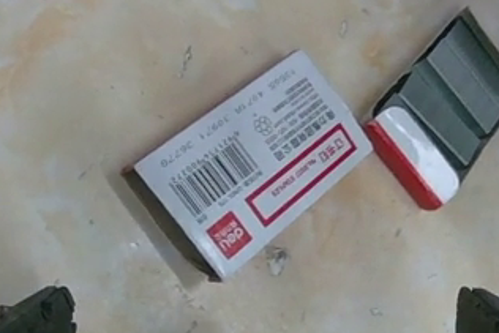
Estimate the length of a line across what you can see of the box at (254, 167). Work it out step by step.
True size ≈ 3.8 cm
Endpoints: (211, 110), (293, 219)
Size in the image = √((293 − 211)² + (219 − 110)²) = 136 px
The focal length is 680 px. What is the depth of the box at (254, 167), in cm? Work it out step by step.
Depth = focal length × true size / size in the image = 680 × 3.8 / 136 = 19.0 cm
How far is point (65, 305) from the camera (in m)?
0.146
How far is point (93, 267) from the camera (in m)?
0.178
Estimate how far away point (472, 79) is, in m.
0.246
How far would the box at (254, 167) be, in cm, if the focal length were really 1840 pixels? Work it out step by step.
Depth = focal length × true size / size in the image = 1840 × 3.8 / 136 = 51.4 cm
